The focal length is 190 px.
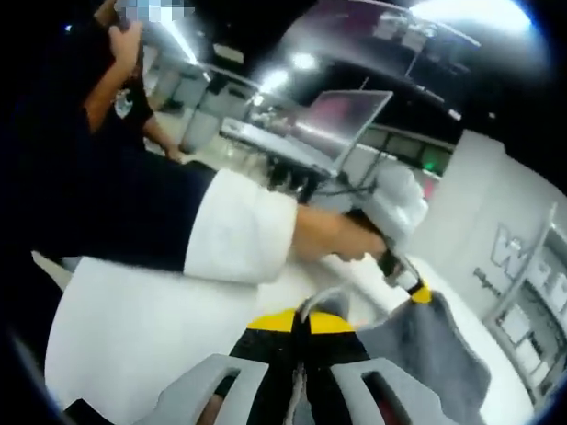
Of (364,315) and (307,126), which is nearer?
(364,315)

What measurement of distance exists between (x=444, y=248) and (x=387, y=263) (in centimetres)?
285.3

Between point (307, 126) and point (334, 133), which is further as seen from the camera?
point (307, 126)

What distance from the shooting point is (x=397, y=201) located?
0.644ft

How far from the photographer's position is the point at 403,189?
0.186m

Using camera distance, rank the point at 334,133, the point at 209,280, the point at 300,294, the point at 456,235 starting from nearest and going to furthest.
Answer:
the point at 209,280 → the point at 300,294 → the point at 334,133 → the point at 456,235

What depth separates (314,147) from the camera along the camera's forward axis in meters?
0.493

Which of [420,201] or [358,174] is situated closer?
[420,201]

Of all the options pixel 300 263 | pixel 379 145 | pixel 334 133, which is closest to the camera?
pixel 300 263

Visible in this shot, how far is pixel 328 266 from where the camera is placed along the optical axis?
0.313 meters

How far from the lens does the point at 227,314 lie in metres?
0.146

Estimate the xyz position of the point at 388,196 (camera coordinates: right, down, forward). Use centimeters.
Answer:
(12.1, -2.0, 20.2)

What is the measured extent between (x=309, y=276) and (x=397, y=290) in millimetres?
255

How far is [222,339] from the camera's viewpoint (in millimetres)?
121

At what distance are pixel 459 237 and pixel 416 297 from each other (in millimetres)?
2795

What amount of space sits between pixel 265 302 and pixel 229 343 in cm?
6.5

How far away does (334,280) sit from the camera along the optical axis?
280mm

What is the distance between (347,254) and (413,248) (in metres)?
2.961

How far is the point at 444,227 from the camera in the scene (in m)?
2.078

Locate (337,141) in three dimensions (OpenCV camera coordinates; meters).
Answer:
(0.125, -0.168, 0.423)

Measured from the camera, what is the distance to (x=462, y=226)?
1.840 m

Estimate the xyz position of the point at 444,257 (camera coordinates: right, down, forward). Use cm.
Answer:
(227.8, 61.2, 202.2)
